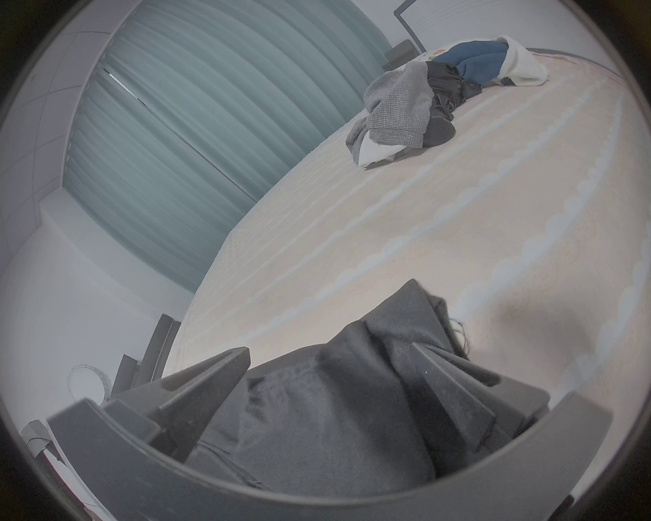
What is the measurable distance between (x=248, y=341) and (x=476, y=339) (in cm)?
26.3

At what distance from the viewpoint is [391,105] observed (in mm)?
185

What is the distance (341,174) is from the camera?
367mm

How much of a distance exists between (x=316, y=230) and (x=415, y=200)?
0.518ft

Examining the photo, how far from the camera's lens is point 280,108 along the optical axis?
1.010m

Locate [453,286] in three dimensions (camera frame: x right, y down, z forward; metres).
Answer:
(0.088, 0.017, 0.104)

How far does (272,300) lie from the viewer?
0.251 m

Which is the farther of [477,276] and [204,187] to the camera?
[204,187]

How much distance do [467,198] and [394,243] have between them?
0.082m

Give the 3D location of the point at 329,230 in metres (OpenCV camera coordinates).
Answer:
(0.006, -0.044, 0.255)

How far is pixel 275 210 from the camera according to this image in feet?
1.996

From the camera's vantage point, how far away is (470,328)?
8.3cm

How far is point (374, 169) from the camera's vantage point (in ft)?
0.914

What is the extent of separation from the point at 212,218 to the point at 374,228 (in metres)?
1.815

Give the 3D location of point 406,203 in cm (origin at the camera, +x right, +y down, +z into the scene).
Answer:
(9.0, -6.3, 18.0)

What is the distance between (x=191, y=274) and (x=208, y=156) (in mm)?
1543

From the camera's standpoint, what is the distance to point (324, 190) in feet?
1.226

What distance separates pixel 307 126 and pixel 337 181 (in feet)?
3.757

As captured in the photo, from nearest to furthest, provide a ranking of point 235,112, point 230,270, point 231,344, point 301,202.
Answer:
point 231,344 → point 301,202 → point 230,270 → point 235,112

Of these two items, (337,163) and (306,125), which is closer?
(337,163)

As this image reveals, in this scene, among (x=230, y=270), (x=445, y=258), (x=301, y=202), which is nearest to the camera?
(x=445, y=258)

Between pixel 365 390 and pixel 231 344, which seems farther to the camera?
pixel 231 344

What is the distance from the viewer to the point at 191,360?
0.381 metres
